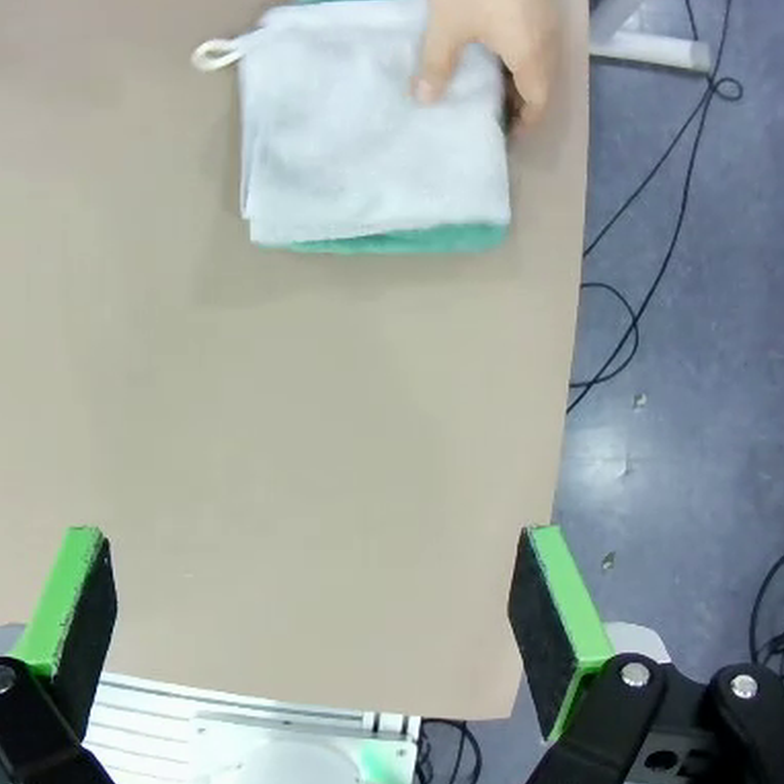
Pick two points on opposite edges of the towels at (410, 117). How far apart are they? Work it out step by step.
Physical size ≈ 17.2 cm
Edge pixels: (242, 126), (502, 113)
Size in the image = √((502 − 242)² + (126 − 113)²) = 260 px
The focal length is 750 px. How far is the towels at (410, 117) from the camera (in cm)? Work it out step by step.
Distance from the camera = focal length × physical size ÷ size in the image = 750 × 17.2 ÷ 260 = 49.6 cm
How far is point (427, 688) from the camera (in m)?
0.55
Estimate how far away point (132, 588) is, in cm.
57.8
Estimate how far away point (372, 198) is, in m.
0.46
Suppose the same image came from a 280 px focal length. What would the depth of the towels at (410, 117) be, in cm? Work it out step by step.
Distance from the camera = focal length × physical size ÷ size in the image = 280 × 17.2 ÷ 260 = 18.5 cm
